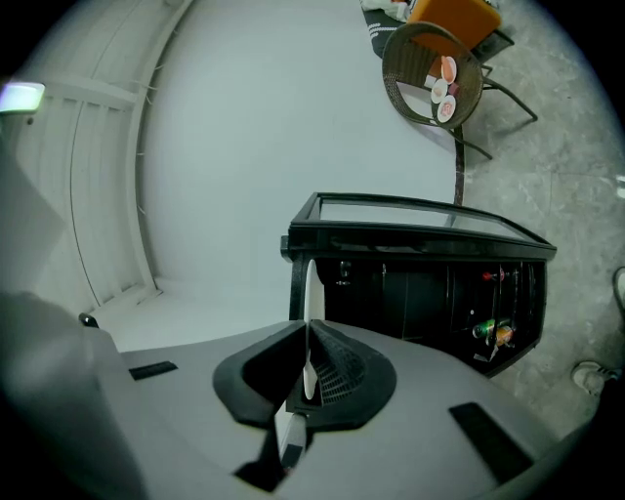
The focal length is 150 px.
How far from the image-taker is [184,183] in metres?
0.789

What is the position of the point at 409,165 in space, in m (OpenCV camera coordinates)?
(0.565, -0.493, 0.705)

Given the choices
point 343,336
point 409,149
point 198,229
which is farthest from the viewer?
point 198,229

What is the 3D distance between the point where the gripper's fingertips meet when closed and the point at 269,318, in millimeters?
1058

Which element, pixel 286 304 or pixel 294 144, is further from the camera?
pixel 286 304

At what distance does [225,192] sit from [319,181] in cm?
59.5

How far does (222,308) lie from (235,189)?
887mm

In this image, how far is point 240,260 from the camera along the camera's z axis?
3.155ft

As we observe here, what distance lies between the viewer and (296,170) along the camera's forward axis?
767 millimetres

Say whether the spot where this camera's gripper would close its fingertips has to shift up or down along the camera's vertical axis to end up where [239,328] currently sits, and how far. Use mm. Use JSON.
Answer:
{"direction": "down", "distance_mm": 471}

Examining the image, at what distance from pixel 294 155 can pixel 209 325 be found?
121.9 cm

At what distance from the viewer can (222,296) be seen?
3.493 feet

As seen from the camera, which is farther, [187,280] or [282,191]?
[187,280]

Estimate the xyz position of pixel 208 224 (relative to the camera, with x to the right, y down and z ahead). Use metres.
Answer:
(-0.724, -0.175, 0.885)

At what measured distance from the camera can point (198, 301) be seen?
3.354 feet

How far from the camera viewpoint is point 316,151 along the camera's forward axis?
72.8 cm

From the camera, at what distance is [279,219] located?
0.864 metres

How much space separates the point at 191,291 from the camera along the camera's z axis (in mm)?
1062

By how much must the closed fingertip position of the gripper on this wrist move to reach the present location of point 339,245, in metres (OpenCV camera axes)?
(0.047, -0.059, 0.117)

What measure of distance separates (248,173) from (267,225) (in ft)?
1.096

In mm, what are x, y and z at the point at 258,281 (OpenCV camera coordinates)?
(-396, 233, 1011)

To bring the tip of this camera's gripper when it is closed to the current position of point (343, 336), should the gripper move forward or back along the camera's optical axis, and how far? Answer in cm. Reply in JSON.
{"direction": "back", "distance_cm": 2.5}

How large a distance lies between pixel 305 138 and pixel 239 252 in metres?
0.822

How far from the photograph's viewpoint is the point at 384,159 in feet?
2.343

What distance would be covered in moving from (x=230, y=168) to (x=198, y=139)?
36.1 cm

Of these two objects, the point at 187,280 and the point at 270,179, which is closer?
the point at 270,179

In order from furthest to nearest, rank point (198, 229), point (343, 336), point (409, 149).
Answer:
point (198, 229), point (409, 149), point (343, 336)
